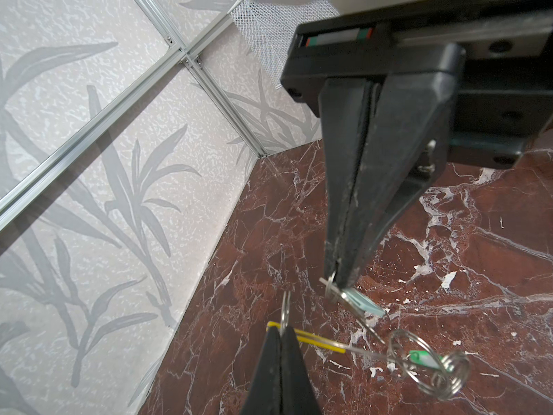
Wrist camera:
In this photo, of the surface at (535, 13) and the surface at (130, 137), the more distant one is the surface at (130, 137).
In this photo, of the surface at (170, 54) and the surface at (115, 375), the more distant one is the surface at (170, 54).
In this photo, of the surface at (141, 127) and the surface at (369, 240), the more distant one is the surface at (141, 127).
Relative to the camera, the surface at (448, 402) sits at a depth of 9.8 in.
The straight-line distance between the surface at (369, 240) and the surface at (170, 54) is 29.9 in.
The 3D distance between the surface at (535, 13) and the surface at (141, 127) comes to 27.5 in.
